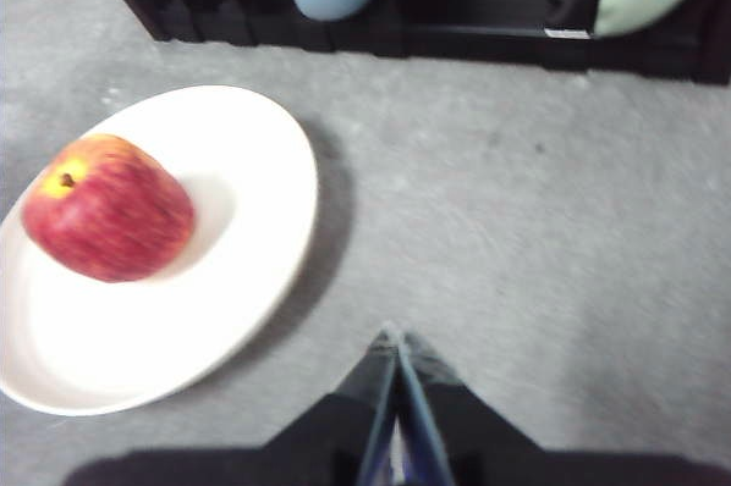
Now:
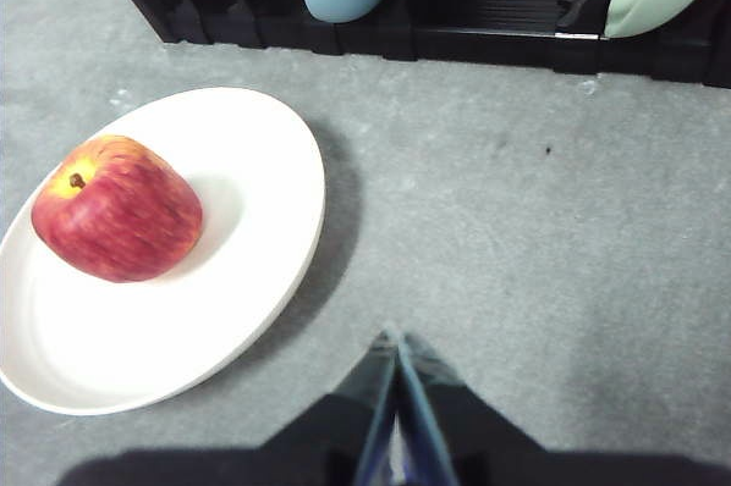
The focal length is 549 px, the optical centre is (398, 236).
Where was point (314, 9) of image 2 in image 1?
[304, 7]
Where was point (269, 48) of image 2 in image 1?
[260, 46]
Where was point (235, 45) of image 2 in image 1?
[226, 44]
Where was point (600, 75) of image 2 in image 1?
[591, 73]
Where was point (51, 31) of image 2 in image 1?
[42, 29]
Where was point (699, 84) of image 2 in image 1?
[689, 82]
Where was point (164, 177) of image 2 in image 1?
[154, 177]
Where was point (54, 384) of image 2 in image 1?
[45, 385]
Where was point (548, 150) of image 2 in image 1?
[539, 149]
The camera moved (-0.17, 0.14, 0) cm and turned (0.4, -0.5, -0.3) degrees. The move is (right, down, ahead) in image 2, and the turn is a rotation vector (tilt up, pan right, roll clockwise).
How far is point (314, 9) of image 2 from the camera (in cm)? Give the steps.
Same point in image 1: (304, 7)
Lens distortion: small
Without the rotation = (304, 7) rotated by (-0.4, 0.5, 0.3) degrees = (310, 11)
Disparity in x = 310 - 314 = -4 px, too small to triangulate
Estimated depth ≈ 30.5 cm
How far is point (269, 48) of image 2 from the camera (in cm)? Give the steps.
Same point in image 1: (260, 46)
Lens distortion: small
Without the rotation = (260, 46) rotated by (-0.4, 0.5, 0.3) degrees = (266, 50)
Disparity in x = 266 - 269 = -3 px, too small to triangulate
Estimated depth ≈ 39.6 cm
